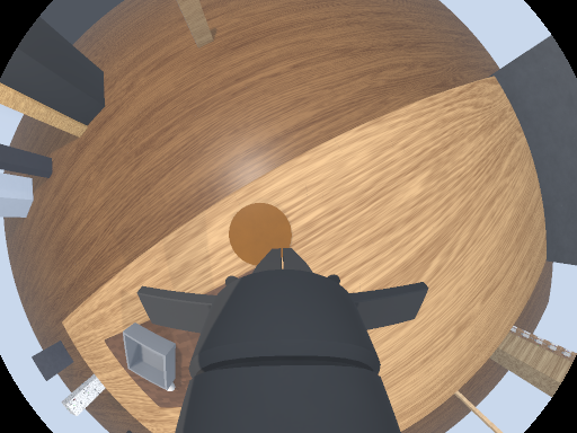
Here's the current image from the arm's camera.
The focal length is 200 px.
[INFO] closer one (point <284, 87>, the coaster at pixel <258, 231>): the coaster at pixel <258, 231>
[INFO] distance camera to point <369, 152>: 305 mm
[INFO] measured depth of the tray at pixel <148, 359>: 281 mm
